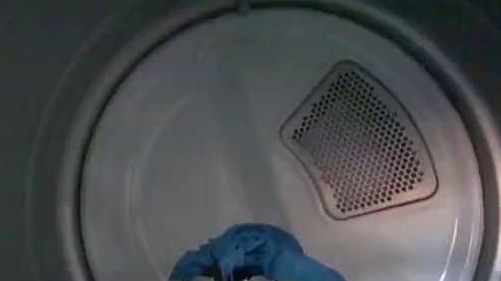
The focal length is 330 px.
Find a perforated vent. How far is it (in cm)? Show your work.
Pixel: (361, 143)
Endpoints: (318, 85), (396, 206)
Size in pixels = √((396 - 318)² + (206 - 85)²) = 144 px
Actual size ≈ 21.3 cm
Distance from the camera = focal length · actual size / size in pixels = 330 · 21.3 / 144 = 48.8 cm
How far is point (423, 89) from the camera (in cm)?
47.1
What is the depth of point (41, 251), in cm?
46.8
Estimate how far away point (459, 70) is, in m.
0.43
